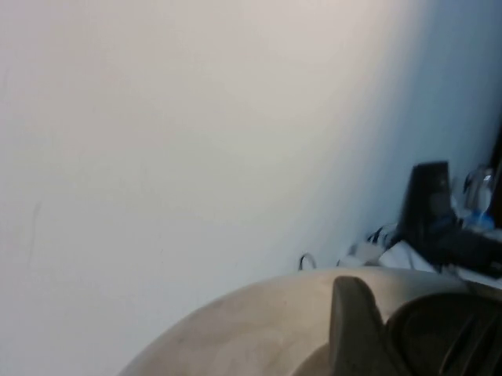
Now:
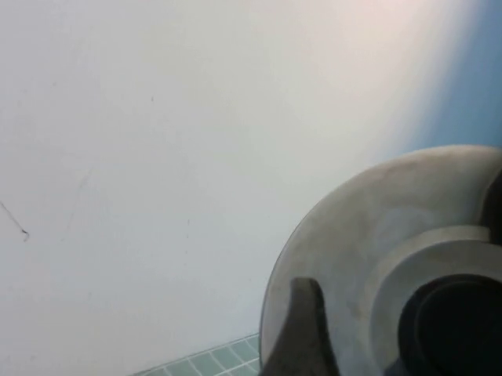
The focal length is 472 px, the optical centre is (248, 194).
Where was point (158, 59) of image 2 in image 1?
[93, 77]
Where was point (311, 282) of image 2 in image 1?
on the gripper
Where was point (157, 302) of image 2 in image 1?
[150, 300]
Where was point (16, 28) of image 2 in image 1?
out of view
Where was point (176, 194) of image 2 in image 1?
[144, 199]
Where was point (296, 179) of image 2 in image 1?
[267, 160]
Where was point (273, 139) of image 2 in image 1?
[232, 128]
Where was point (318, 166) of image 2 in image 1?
[287, 143]
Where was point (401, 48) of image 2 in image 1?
[352, 11]
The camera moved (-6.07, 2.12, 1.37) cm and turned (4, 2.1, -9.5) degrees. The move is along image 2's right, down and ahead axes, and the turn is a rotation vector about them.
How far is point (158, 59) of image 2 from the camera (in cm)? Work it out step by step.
In image 1: (93, 77)
Lens distortion: small
Corrected for the turn = (93, 77) rotated by (-4, -2.1, 9.5) degrees = (95, 85)
Parallax in x = 95 − 158 = -63 px
Pixels from centre = 95 − 248 = -153 px
Depth = (focal length × move right − pixels from centre × move ahead) / parallax = (472 × (-6.07) − (-153) × 1.37) / (-63) = (-2865.04 − (-209.61)) / (-63) = -2655.43 / (-63) = 42.1 cm
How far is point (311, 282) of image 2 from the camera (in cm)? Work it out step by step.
In image 1: it moves with the camera, so can't triangulate
Depth ≈ 10.8 cm
